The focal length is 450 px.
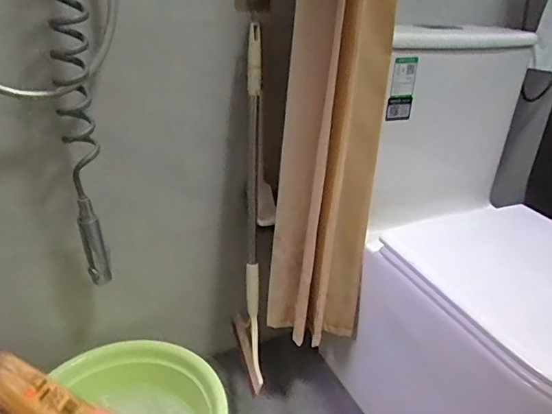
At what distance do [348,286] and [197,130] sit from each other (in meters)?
0.412

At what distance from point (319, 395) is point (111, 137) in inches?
27.06

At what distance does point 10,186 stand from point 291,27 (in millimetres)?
531

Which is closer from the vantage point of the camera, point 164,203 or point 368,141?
point 368,141

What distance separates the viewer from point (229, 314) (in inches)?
41.67

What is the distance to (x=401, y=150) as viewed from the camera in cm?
113.6

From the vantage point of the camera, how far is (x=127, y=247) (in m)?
0.927

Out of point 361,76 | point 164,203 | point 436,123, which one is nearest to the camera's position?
point 361,76

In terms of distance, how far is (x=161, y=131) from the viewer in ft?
2.728

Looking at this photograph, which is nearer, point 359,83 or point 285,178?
point 359,83

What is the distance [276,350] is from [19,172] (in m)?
0.646

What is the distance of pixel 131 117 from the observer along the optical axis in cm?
81.4

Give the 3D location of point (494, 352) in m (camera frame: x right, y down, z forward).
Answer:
(0.283, 0.189, 0.585)

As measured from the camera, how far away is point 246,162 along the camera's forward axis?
0.846 metres

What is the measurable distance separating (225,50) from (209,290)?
52.6 centimetres

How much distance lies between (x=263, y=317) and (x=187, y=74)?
0.493m

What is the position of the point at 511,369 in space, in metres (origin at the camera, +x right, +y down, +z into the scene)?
(0.295, 0.204, 0.565)

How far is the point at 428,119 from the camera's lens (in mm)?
1005

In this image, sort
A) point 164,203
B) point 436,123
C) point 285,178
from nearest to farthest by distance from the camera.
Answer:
point 285,178, point 164,203, point 436,123

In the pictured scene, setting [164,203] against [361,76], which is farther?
[164,203]

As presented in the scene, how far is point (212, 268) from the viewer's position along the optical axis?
1004mm

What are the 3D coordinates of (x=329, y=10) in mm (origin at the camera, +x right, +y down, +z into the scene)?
(79, -292, 673)

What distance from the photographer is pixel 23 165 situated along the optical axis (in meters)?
0.733
